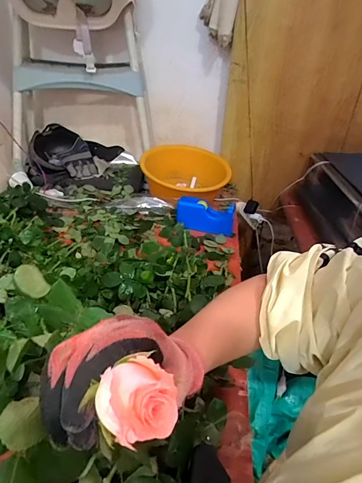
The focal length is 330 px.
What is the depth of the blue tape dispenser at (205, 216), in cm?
116.8
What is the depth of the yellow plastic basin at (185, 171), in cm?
129.7
